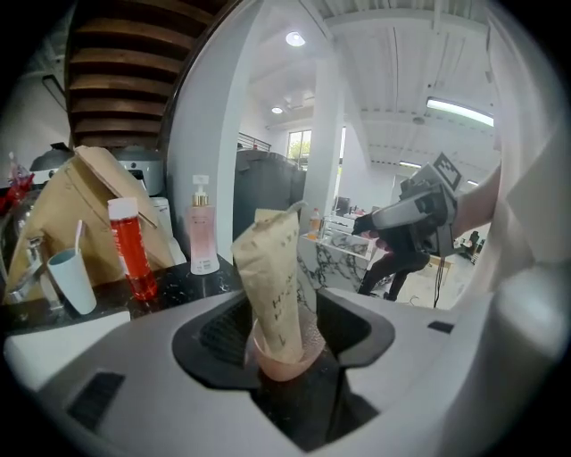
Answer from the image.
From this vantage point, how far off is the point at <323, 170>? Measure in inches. 45.8
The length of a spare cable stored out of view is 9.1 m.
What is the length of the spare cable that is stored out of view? 9.1 m
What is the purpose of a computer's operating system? It manages the computer's hardware and allows other programs to run.
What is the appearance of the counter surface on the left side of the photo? The counter surface is dark, glossy and speckled.
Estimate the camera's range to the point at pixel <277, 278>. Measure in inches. 3.1
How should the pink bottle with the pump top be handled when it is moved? Keep it upright, gripping its body.
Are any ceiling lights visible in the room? Yes, there are.
